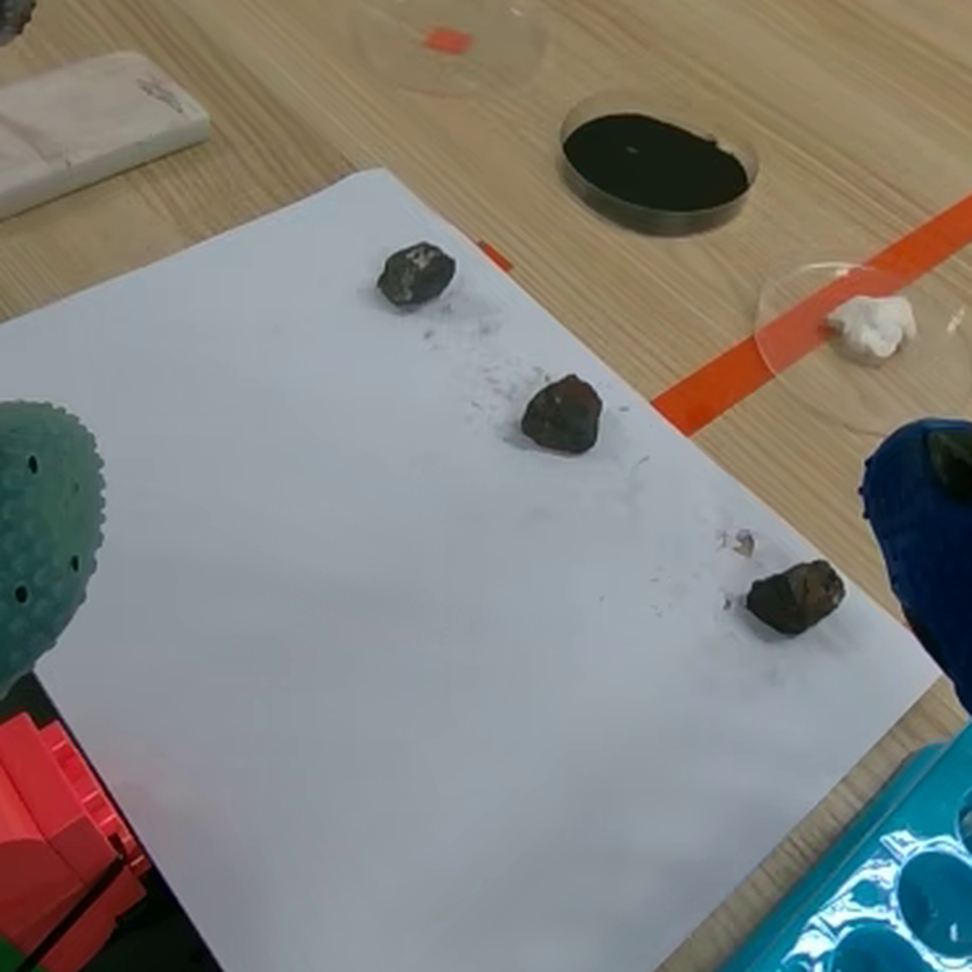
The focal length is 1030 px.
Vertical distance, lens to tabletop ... 284 mm
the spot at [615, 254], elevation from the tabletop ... 0 mm
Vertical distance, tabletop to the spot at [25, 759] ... 19 mm
